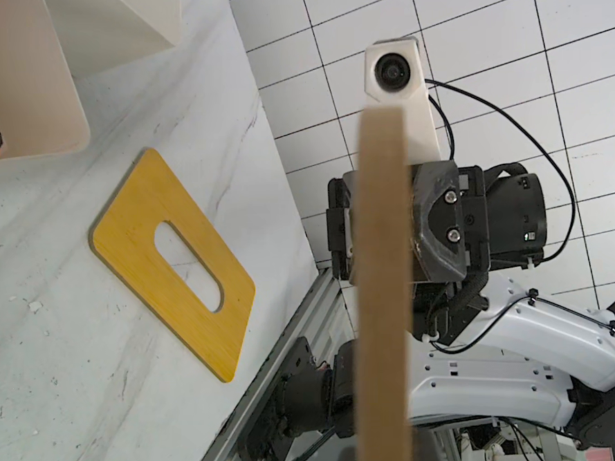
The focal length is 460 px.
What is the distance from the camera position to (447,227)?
27.3cm

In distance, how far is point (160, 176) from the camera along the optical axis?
469 mm

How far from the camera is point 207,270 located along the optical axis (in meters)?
0.51

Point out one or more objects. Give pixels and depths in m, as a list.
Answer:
- white tissue box (38,57): 0.268 m

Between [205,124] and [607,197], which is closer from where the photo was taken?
[205,124]

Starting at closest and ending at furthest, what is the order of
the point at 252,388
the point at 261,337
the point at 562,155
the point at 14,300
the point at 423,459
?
the point at 423,459 < the point at 14,300 < the point at 252,388 < the point at 261,337 < the point at 562,155

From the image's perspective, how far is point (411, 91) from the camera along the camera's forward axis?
0.26 m

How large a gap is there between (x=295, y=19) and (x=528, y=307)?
547mm

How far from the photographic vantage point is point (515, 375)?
48.5cm

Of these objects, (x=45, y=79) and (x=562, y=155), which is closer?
(x=45, y=79)

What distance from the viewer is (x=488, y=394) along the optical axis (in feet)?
1.61

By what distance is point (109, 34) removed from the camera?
358 millimetres

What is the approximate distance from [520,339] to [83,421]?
36.0cm

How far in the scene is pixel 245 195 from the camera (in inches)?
24.78

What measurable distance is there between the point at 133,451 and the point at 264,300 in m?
0.26

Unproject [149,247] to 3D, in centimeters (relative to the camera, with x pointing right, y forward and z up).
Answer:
(-13.7, 43.5, -1.3)

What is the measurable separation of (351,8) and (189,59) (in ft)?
0.93

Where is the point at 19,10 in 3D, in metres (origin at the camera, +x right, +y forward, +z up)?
(-0.153, 0.264, 0.112)
